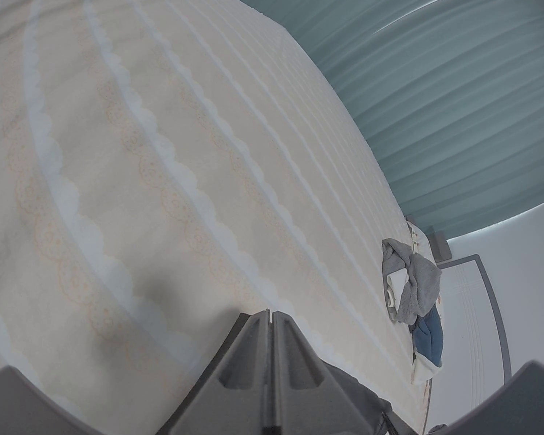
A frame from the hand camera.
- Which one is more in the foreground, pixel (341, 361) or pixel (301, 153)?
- Pixel (341, 361)
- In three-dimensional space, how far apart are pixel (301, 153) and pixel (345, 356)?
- 29.7 centimetres
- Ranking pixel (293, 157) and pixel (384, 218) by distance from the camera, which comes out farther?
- Pixel (384, 218)
